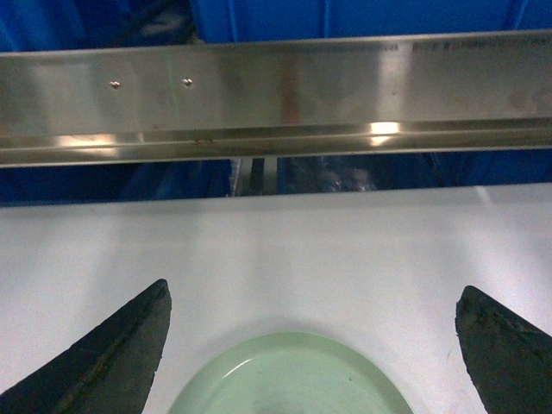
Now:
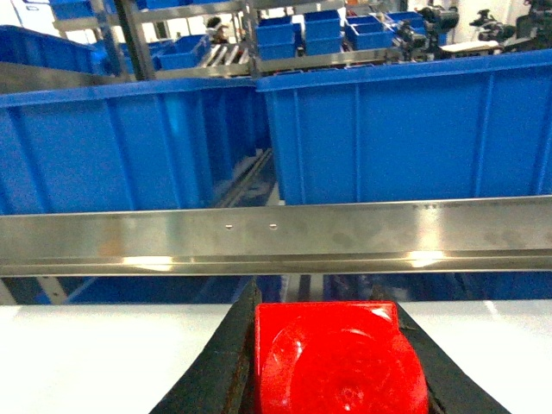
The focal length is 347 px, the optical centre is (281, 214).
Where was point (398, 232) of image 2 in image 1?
[384, 90]
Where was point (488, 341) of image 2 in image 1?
[478, 238]
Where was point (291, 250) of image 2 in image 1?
[221, 122]
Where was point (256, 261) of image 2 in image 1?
[172, 141]
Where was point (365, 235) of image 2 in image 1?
[333, 97]
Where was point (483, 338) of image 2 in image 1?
[473, 234]
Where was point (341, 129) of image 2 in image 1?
out of view
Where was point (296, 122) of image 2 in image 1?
out of view
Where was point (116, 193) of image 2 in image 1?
out of view
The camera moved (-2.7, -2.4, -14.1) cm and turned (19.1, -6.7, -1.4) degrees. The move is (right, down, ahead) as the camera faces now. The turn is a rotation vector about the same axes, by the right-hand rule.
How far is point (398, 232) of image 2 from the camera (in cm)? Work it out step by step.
Same point in image 1: (384, 90)
Lens distortion: small
Without the rotation = (384, 90) rotated by (-19.1, 6.7, 1.4) degrees = (424, 211)
Shift in x = 424 - 398 = 26 px
Pixels from centre = 424 - 281 = 143 px
Depth = (focal length * move right - pixels from centre * move ahead) / shift = (347 * (-2.7) - 143 * (-14.1)) / 26 = (-936.9 - (-2016.3)) / 26 = 1079.4 / 26 = 41.5 cm
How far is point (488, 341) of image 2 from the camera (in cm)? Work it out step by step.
Same point in image 1: (478, 238)
Lens distortion: small
Without the rotation = (478, 238) rotated by (-19.1, 6.7, 1.4) degrees = (556, 376)
Shift in x = 556 - 488 = 68 px
Pixels from centre = 556 - 281 = 275 px
Depth = (focal length * move right - pixels from centre * move ahead) / shift = (347 * (-2.7) - 275 * (-14.1)) / 68 = (-936.9 - (-3877.5)) / 68 = 2940.6 / 68 = 43.2 cm
